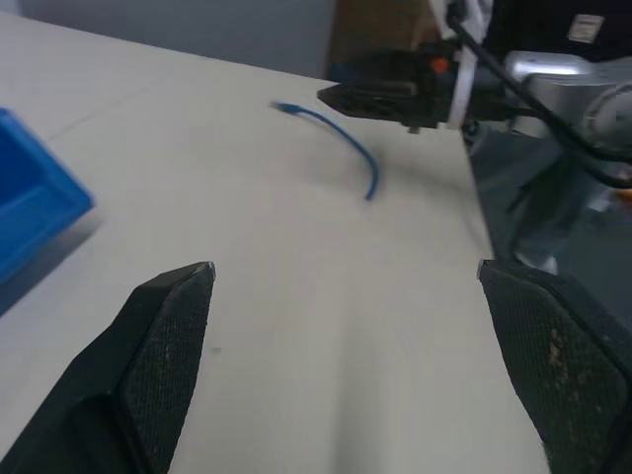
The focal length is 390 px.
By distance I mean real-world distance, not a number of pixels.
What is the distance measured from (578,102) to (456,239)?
0.410 feet

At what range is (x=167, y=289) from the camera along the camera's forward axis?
7.8 centimetres

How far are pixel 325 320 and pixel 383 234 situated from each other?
4.02 inches

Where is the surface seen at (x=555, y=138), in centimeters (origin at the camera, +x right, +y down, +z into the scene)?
(17.3, -7.3, 27.9)

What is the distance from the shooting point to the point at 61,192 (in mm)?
225

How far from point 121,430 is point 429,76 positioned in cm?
28.3

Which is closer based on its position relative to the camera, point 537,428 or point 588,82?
point 537,428

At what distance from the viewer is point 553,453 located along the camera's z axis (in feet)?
0.233

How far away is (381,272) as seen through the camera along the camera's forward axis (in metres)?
0.264

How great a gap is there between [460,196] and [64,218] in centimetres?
31.5

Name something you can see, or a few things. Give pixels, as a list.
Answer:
- cable [352,140]

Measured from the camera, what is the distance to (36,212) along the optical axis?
213 millimetres

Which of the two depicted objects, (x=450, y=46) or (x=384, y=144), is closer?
(x=450, y=46)

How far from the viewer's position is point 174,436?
73 mm

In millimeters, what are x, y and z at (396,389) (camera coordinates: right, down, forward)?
(40, 76, 195)

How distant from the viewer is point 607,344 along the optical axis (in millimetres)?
61

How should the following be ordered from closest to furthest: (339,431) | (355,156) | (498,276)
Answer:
(498,276) → (339,431) → (355,156)

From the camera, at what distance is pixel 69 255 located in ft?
0.770
